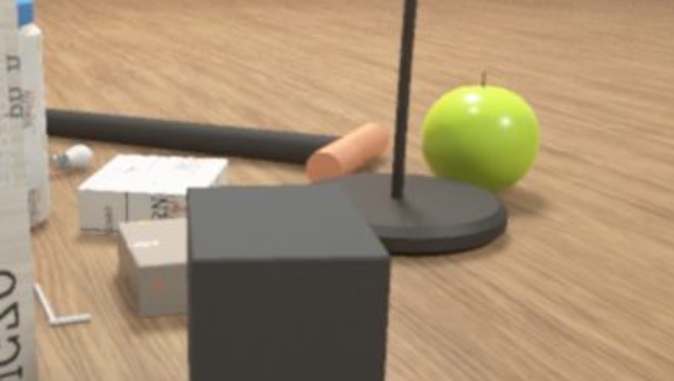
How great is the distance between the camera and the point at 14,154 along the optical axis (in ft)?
1.036

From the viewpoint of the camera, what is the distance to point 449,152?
0.655 meters

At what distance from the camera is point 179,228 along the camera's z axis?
49.8 centimetres

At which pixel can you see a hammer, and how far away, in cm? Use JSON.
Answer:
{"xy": [226, 140], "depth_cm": 75.3}

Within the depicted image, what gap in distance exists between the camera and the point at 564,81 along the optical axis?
118.3 centimetres

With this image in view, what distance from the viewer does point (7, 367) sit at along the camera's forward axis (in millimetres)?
331

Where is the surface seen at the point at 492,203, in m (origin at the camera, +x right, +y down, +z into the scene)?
(0.092, 0.008, 0.597)

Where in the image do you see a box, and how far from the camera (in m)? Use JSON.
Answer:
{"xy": [284, 355], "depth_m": 0.282}

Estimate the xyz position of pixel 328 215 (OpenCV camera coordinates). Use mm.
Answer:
(-3, 8, 316)

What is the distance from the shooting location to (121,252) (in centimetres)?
49.2

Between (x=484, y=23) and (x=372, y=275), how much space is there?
1.620 meters

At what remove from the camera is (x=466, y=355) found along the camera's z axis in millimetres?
428

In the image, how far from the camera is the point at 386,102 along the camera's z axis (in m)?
1.026
